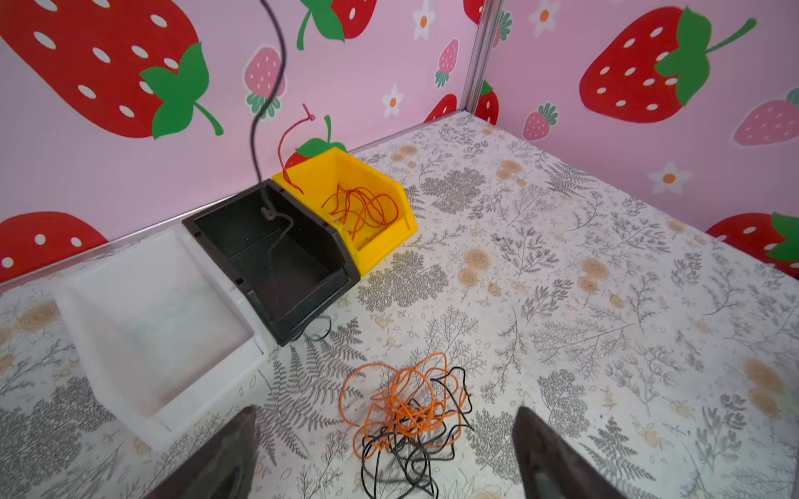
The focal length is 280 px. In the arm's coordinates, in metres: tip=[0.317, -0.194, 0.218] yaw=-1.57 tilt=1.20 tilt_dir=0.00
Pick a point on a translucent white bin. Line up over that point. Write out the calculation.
Translucent white bin: at (173, 338)
Going straight down, the gripper lands at: (381, 489)
Offset right in the picture ~ -0.241 m
Offset up in the picture ~ 0.130 m
Picture right, in the arm's axes = (cos(yaw), sin(yaw)) = (cos(-1.57), sin(-1.57)) = (0.001, -1.000)
Picture up, in the arm's axes = (-sin(yaw), cos(yaw)) = (1.000, 0.001)
Move = offset right * picture right + offset up * picture up = -0.241 * (0.001, -1.000) + 0.130 * (1.000, 0.001) = (0.130, 0.241) m
Goal = tip + move = (0.317, -0.194) + (0.130, 0.241) = (0.447, 0.047) m
Length of the move = sqrt(0.130**2 + 0.241**2) = 0.274 m
Lined up to begin with (within 0.02 m)? 0.274 >= 0.02, so no
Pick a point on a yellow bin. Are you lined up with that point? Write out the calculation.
Yellow bin: at (331, 170)
Going straight down, the gripper lands at: (381, 489)
Offset right in the picture ~ -0.087 m
Offset up in the picture ~ 0.386 m
Picture right, in the arm's axes = (cos(yaw), sin(yaw)) = (cos(-1.57), sin(-1.57)) = (0.001, -1.000)
Picture up, in the arm's axes = (-sin(yaw), cos(yaw)) = (1.000, 0.001)
Move = offset right * picture right + offset up * picture up = -0.087 * (0.001, -1.000) + 0.386 * (1.000, 0.001) = (0.386, 0.087) m
Goal = tip + move = (0.317, -0.194) + (0.386, 0.087) = (0.703, -0.107) m
Length of the move = sqrt(0.386**2 + 0.087**2) = 0.396 m
Lined up (within 0.02 m)? 0.396 >= 0.02, so no
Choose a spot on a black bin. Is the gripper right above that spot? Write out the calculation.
Black bin: at (292, 279)
Going straight down, the gripper lands at: (381, 489)
Offset right in the picture ~ -0.123 m
Offset up in the picture ~ 0.214 m
Picture right, in the arm's axes = (cos(yaw), sin(yaw)) = (cos(-1.57), sin(-1.57)) = (0.001, -1.000)
Picture up, in the arm's axes = (-sin(yaw), cos(yaw)) = (1.000, 0.001)
Move = offset right * picture right + offset up * picture up = -0.123 * (0.001, -1.000) + 0.214 * (1.000, 0.001) = (0.214, 0.123) m
Goal = tip + move = (0.317, -0.194) + (0.214, 0.123) = (0.531, -0.071) m
Length of the move = sqrt(0.214**2 + 0.123**2) = 0.247 m
Lined up (within 0.02 m)? 0.247 >= 0.02, so no
